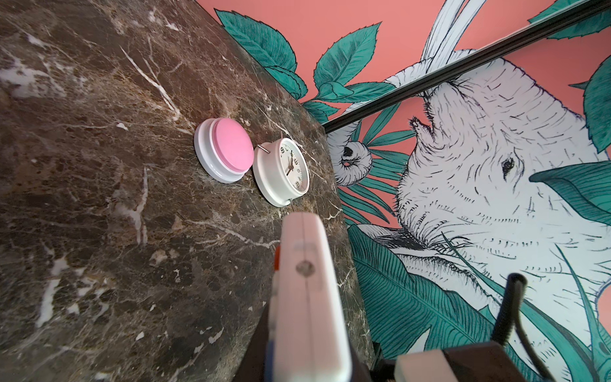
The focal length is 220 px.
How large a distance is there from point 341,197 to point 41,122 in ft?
2.522

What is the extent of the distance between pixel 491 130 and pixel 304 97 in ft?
1.828

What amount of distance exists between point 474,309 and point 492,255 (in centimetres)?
14.7

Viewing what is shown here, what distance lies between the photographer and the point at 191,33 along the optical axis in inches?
12.69

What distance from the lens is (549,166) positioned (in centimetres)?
59.7

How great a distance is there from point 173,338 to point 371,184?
71.4cm

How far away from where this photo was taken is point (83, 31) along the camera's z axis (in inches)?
7.69

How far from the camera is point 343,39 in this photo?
0.548 m

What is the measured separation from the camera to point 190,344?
214 millimetres

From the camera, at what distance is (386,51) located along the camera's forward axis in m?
0.611

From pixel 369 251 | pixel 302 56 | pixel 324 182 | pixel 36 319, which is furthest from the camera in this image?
pixel 369 251

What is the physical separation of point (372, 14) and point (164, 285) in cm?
61.6

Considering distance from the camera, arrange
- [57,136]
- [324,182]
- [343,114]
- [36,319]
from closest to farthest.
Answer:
[36,319] < [57,136] < [324,182] < [343,114]

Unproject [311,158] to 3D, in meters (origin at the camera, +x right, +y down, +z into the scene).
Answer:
(0.015, -0.085, 0.624)

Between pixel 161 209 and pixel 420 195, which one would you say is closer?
pixel 161 209

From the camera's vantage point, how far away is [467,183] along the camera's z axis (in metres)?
0.674

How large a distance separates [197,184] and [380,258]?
65.9 centimetres

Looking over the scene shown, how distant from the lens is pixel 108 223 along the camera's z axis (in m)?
0.179

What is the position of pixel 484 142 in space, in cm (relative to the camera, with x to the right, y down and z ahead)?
(52.2, -13.4, 66.7)

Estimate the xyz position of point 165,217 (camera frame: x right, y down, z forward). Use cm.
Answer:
(-14.3, 2.5, 22.2)

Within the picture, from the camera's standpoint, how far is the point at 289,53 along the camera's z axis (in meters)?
0.543

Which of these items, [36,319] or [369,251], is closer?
[36,319]

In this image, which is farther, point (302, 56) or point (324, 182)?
point (324, 182)
